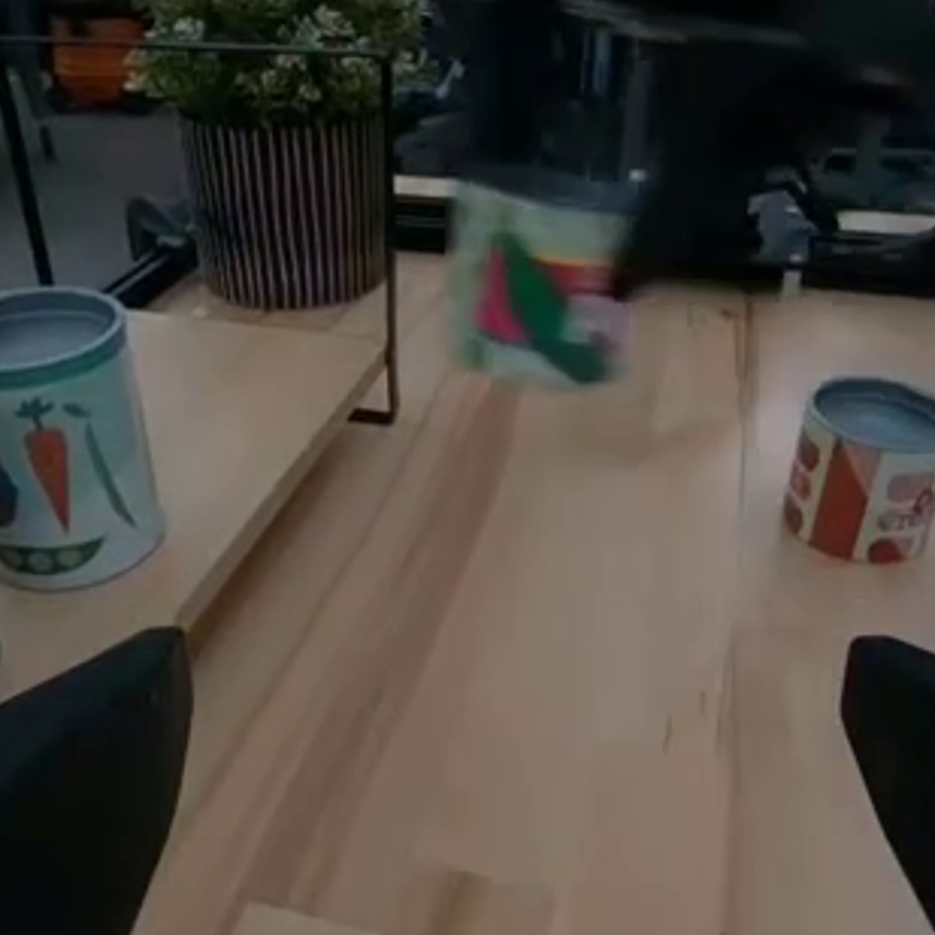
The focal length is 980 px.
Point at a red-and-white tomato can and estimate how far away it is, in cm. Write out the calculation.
Pixel: (879, 428)
Edges: (840, 554), (897, 382)
Span in the image = sqrt((897 - 840)^2 + (554 - 382)^2) = 181 px
Real span: about 7.9 cm
Distance from the camera = focal length * real span / span in the image = 980 * 7.9 / 181 = 42.8 cm
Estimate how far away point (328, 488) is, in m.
0.47
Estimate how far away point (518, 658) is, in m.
0.37
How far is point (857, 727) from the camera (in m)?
0.11
